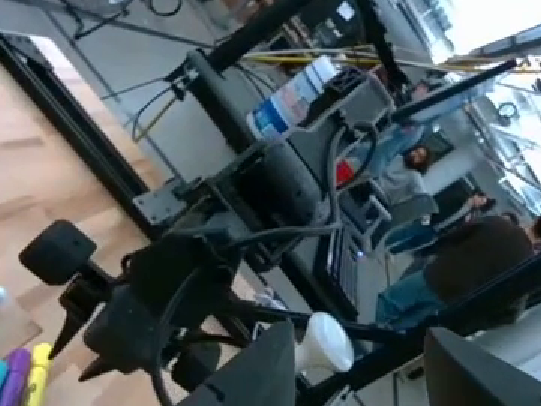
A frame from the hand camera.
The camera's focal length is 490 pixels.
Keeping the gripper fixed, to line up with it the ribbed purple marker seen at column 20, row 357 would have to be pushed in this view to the right.
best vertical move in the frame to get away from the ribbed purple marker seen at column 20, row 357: up
